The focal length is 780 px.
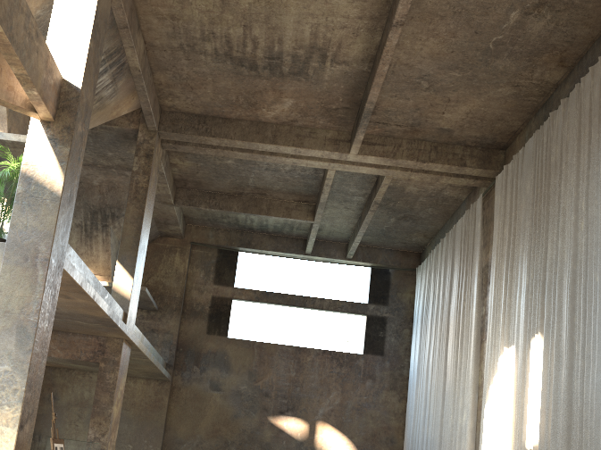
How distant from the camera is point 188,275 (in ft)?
89.2

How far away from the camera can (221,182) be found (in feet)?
75.3

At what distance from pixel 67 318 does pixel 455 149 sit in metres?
9.69

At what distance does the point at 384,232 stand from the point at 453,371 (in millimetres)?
6828

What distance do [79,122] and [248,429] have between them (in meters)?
17.1

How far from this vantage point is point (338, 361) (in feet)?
87.4

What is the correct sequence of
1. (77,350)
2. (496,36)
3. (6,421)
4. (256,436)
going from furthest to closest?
(256,436) → (77,350) → (496,36) → (6,421)

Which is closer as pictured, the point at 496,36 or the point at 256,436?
the point at 496,36

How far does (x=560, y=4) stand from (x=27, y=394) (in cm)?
1022

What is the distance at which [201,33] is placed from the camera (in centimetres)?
1521

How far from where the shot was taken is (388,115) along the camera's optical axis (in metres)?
17.8

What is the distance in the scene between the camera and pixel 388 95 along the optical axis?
16.8 metres

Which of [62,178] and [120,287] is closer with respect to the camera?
[62,178]

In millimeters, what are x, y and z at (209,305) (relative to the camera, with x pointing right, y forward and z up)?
(-3155, 26905, -2799)

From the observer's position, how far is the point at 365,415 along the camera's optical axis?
26.2 meters

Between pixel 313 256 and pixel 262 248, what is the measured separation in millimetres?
1760

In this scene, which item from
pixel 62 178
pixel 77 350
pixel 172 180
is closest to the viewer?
pixel 62 178

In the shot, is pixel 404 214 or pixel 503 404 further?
pixel 404 214

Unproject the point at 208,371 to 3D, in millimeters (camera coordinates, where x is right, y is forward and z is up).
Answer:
(-3122, 26239, -4990)

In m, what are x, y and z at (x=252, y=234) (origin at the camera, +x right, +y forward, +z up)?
(-1.69, 27.43, -0.34)

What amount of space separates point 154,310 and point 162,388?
2.68 m

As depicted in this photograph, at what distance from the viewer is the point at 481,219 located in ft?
64.2

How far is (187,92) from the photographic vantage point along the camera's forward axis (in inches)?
694
